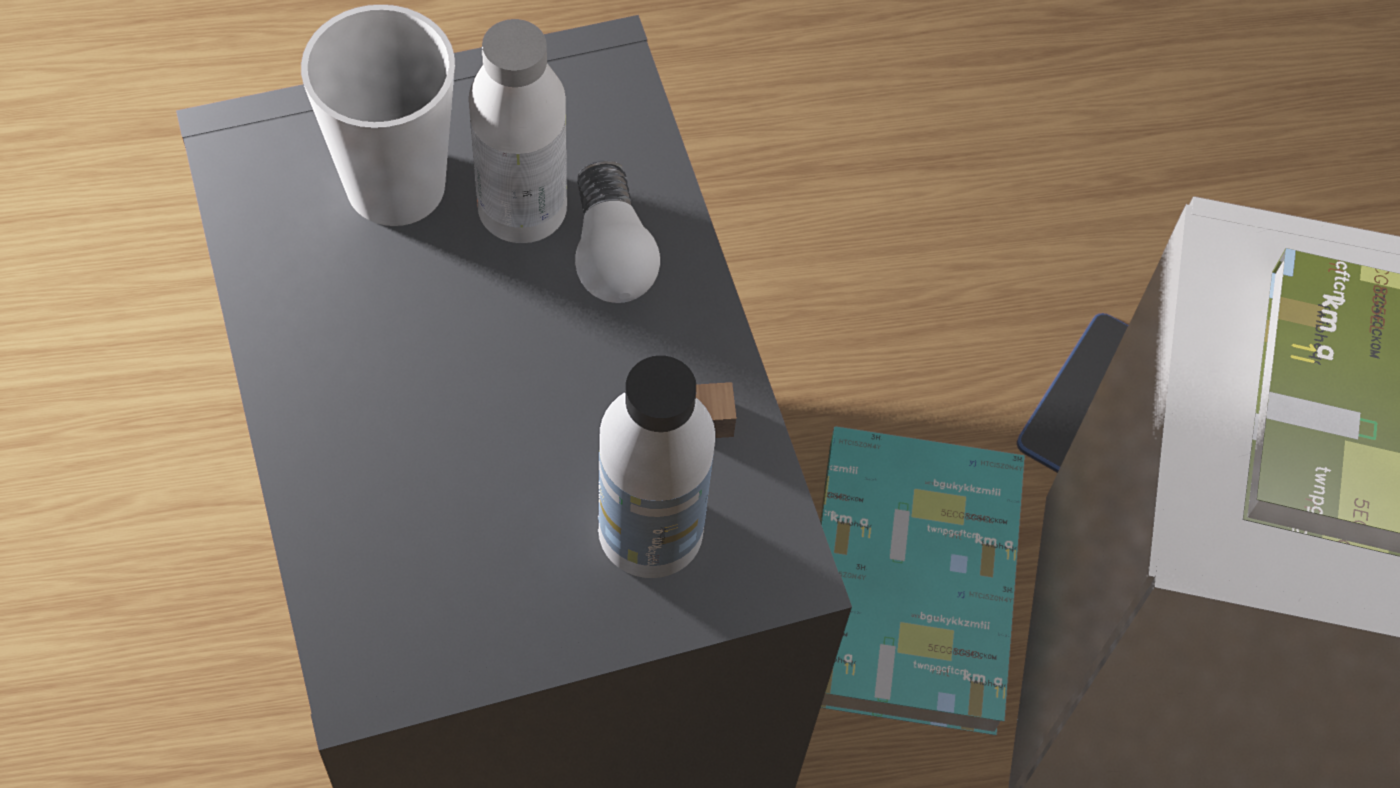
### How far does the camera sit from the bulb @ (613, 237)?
Somewhere near 39.1 inches.

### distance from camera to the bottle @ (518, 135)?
37.6 inches.

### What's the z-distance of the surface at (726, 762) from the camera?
That's 44.0 inches.

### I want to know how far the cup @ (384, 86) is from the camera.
I'd estimate 40.3 inches.

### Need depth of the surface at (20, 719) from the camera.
It's about 53.7 inches away.

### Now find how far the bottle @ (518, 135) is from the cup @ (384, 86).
Around 4.2 inches.

